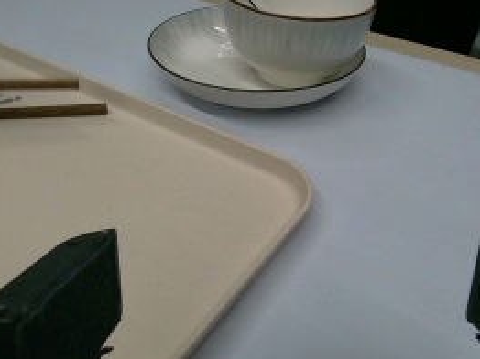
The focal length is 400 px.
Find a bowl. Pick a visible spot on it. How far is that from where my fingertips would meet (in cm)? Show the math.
Where the fingertips would meet: pixel (285, 239), depth ≈ 11.2 cm
Bowl: pixel (295, 35), depth ≈ 26.4 cm
Forward = object depth - fingertip depth = 26.4 - 11.2 = 15.2 cm
Right of the fingertips ≈ 1.9 cm
Down from the fingertips ≈ -12.6 cm
Total distance = √(forward² + right² + down²) = √(15.2² + 1.9² + (-12.6)²) = 19.8 cm
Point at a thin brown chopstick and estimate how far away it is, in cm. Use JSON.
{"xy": [94, 108], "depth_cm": 29.2}
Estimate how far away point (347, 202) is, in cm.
23.9
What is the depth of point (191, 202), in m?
0.23
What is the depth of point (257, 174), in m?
0.25
